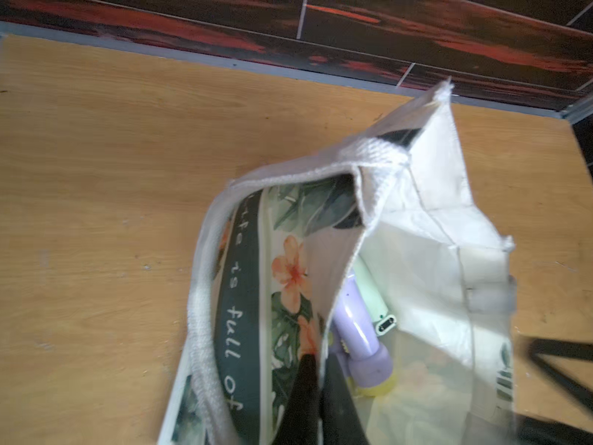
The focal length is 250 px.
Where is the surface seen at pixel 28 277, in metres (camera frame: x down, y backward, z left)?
(0.056, -0.294, 0.294)

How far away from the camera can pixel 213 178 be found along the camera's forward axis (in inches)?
14.48

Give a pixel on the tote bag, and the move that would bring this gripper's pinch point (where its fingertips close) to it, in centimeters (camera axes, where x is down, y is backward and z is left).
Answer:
(431, 215), offset (-5.6, -9.8, -10.2)

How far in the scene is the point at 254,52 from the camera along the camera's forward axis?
1.421 feet

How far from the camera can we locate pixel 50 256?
0.997ft

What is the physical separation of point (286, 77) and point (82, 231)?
0.37 m

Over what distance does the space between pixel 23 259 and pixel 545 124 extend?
99.9cm

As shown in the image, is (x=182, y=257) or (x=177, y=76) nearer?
(x=182, y=257)

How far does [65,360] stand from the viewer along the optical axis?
279 millimetres

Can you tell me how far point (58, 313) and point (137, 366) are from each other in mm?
101

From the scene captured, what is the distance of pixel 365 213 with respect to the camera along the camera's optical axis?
0.269 feet

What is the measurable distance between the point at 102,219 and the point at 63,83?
0.645ft

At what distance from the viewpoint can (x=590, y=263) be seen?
48.1 cm

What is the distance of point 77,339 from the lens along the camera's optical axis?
28.6cm

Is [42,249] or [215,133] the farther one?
[215,133]

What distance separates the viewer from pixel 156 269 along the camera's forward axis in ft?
1.05

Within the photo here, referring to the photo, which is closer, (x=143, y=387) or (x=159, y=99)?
(x=143, y=387)

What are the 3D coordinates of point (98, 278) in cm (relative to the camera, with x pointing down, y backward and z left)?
(6.1, -30.6, 23.0)
